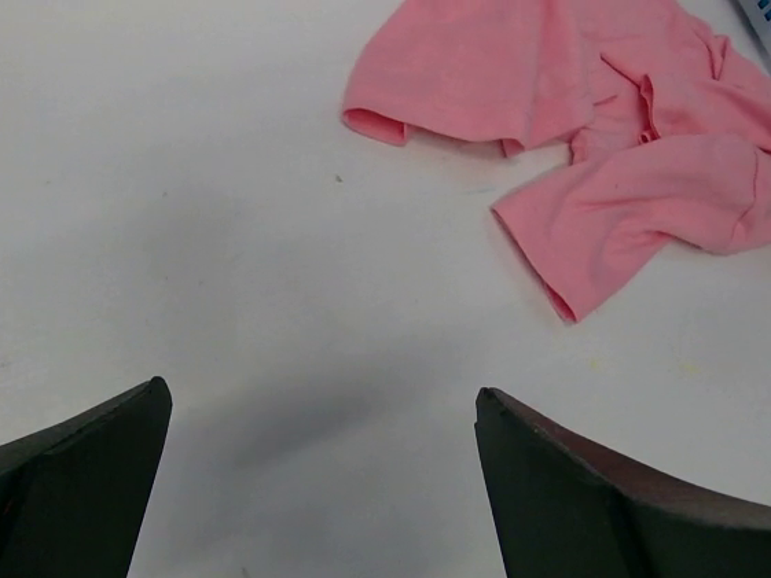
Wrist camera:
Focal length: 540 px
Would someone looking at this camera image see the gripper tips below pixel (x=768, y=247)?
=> yes
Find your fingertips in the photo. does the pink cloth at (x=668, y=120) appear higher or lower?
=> higher
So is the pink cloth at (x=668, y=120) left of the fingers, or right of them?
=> right
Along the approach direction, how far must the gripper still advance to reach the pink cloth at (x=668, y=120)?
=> about 253 millimeters
